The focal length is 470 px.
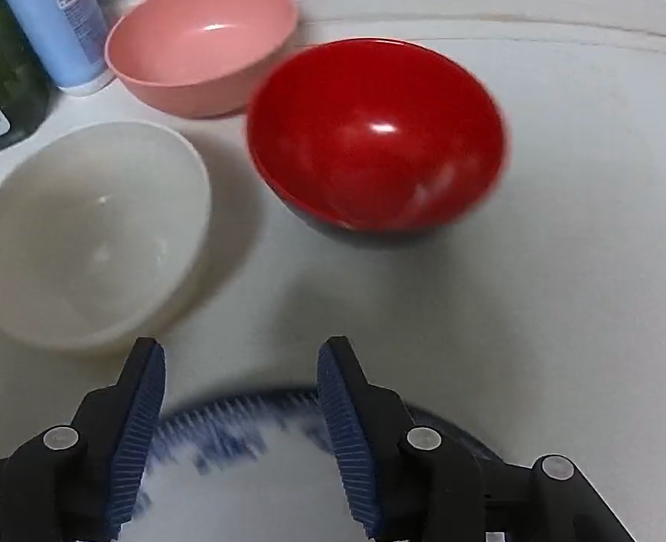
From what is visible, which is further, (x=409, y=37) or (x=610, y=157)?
(x=409, y=37)

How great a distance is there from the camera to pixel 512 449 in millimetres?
199

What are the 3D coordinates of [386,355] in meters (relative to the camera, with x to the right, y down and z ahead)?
(0.026, 0.040, 0.221)

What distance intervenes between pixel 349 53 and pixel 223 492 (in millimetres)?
221

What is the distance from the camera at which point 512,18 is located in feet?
1.124

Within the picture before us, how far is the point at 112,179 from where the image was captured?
0.241 metres

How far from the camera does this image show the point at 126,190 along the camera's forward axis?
0.247 metres

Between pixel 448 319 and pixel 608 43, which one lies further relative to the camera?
pixel 608 43

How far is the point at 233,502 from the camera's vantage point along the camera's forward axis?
176 mm

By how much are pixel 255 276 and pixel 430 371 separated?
0.329ft

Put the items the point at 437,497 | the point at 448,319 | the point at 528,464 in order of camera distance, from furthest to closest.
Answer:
the point at 448,319 → the point at 528,464 → the point at 437,497

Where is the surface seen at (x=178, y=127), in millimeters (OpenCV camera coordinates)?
(-102, -95, 290)

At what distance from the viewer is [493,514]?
0.074 metres

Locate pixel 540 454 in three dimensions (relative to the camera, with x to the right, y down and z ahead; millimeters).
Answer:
(102, 87, 198)

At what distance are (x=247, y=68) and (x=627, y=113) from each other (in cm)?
28.4

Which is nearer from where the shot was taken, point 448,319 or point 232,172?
point 448,319

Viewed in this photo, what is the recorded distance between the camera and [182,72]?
0.977 ft

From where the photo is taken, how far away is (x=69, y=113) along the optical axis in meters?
0.303

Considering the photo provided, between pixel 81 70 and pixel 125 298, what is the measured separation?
18.4 cm

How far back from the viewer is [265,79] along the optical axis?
21.6cm

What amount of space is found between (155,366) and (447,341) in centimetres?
15.5

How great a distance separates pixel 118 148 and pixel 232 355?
0.126 meters

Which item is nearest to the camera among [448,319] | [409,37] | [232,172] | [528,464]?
[528,464]
